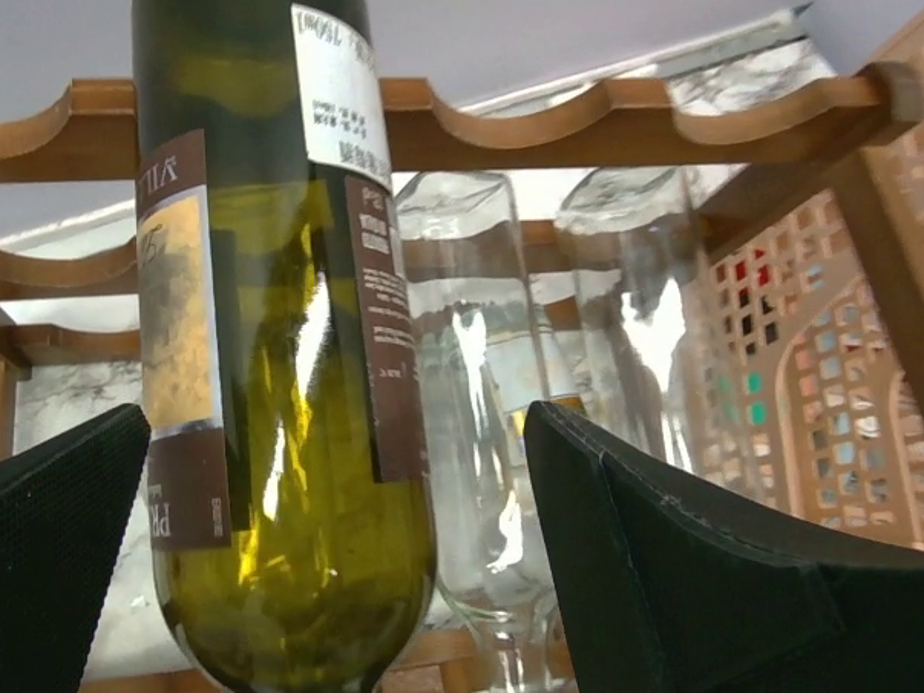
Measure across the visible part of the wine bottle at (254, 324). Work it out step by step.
Physical size: about 6.8 cm
Opposite edges: (141, 329), (408, 318)
Size in the image = sqrt((408 - 141)^2 + (329 - 318)^2) = 267 px
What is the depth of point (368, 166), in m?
0.176
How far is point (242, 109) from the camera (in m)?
0.165
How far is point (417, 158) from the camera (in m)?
0.253
